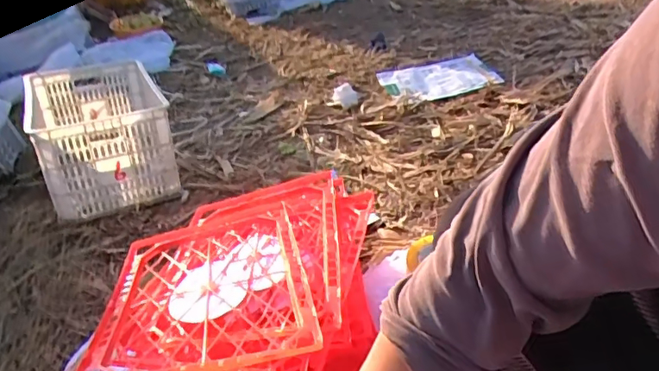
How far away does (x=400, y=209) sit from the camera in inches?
48.02

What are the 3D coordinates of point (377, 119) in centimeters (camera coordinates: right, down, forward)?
(14.4, -19.8, 157.6)

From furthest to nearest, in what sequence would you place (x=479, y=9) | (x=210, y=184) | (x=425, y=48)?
(x=479, y=9), (x=425, y=48), (x=210, y=184)

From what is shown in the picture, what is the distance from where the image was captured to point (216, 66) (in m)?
1.88

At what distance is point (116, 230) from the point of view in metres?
1.25

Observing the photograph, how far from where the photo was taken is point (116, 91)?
1.47 m

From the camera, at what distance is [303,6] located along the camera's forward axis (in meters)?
2.15

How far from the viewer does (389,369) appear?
442 mm

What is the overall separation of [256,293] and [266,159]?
0.74m

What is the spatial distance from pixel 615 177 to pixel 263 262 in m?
0.63

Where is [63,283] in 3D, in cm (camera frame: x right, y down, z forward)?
(-54.9, 20.2, 108.2)

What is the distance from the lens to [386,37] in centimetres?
201.8

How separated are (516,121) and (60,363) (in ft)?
4.06

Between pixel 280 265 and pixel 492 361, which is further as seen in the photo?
pixel 280 265

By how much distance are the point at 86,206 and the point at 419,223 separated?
2.589 feet

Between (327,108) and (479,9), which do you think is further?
(479,9)

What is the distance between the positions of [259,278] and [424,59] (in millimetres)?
1276

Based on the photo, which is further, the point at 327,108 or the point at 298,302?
the point at 327,108

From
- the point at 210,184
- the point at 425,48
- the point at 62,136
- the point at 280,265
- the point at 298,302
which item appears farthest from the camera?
the point at 425,48

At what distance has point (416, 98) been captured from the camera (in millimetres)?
1648

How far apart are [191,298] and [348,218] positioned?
30.1cm

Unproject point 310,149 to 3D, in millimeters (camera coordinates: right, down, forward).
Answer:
(-53, -102, 1488)

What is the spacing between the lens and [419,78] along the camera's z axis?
5.739ft
